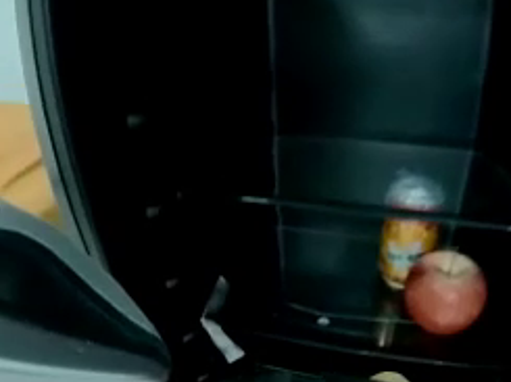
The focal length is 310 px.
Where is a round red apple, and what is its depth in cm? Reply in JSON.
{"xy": [443, 293], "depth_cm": 24.9}
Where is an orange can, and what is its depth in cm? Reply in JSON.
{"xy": [409, 232], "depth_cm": 30.0}
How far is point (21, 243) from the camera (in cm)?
10.1
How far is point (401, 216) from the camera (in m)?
0.207
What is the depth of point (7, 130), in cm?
59.4
